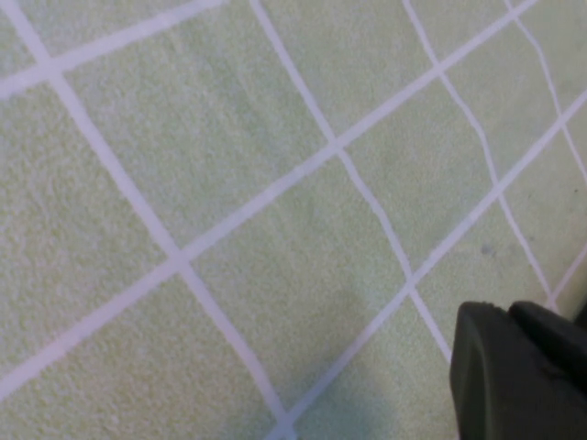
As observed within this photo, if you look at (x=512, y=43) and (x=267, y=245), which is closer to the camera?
(x=267, y=245)

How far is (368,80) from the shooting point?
137 millimetres

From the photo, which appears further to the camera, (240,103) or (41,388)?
(240,103)

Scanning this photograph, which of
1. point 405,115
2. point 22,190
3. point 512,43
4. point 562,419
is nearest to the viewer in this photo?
point 562,419

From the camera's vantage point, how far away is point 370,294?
12.8 centimetres

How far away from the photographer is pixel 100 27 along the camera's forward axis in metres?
0.10

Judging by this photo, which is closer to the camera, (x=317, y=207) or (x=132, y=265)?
(x=132, y=265)

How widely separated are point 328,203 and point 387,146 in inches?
0.99

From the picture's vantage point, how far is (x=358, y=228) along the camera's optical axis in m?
0.13

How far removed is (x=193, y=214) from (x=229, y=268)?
0.49 inches

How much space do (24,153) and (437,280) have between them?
0.10m

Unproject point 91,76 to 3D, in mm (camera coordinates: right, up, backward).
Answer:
(-35, 27, -98)

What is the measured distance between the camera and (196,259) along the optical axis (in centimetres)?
10.4

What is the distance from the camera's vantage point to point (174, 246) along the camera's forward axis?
102mm

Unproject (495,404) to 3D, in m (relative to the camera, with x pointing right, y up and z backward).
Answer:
(0.027, -0.023, -0.073)

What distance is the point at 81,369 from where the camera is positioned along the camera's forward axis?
9.0 cm

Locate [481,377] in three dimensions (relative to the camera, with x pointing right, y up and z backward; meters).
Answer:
(0.030, -0.023, -0.086)

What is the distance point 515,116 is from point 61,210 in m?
0.14

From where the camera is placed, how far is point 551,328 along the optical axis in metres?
0.09

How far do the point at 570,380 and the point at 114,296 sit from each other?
0.07m

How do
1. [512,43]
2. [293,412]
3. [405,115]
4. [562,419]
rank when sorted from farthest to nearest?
[512,43]
[405,115]
[293,412]
[562,419]

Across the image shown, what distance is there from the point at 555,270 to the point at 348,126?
0.09 meters

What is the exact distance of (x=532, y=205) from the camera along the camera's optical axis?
17.1cm
